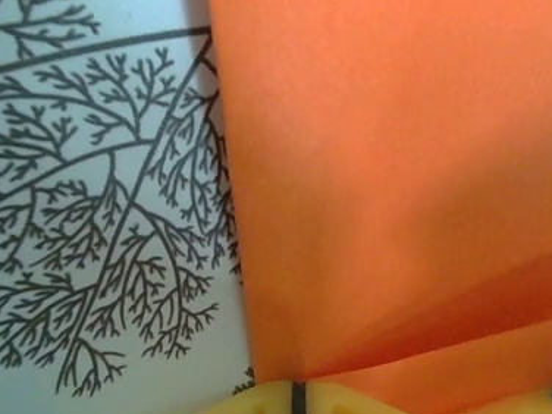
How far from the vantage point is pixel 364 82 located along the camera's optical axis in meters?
0.080

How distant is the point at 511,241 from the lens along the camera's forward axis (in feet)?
0.365

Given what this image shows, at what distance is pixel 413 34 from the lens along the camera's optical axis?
0.081 meters

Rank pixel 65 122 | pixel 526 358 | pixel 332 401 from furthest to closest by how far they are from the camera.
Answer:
pixel 526 358 → pixel 332 401 → pixel 65 122

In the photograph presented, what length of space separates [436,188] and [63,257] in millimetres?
60

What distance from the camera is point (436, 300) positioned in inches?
4.15

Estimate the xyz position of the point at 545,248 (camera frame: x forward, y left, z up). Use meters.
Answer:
(0.117, -0.056, -0.009)

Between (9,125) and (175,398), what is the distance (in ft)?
0.147

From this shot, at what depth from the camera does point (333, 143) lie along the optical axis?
80 millimetres

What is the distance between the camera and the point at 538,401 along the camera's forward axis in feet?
0.359

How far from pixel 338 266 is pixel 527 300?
0.177 feet

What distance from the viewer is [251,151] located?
0.244ft

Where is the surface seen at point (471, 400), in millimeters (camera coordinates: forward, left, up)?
(112, -39, -38)

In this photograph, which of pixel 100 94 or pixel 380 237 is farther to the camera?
pixel 380 237

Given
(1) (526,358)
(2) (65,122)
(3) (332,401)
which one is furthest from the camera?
(1) (526,358)

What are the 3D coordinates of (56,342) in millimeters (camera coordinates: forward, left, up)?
(69, 26, -16)

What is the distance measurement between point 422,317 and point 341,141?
42 millimetres

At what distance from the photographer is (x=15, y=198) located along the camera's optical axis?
61 mm

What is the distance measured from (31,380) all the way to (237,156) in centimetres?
3.7

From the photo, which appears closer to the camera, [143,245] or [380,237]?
[143,245]

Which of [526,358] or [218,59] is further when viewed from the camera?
[526,358]

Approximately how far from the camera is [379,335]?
10.0cm

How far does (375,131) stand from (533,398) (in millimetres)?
66
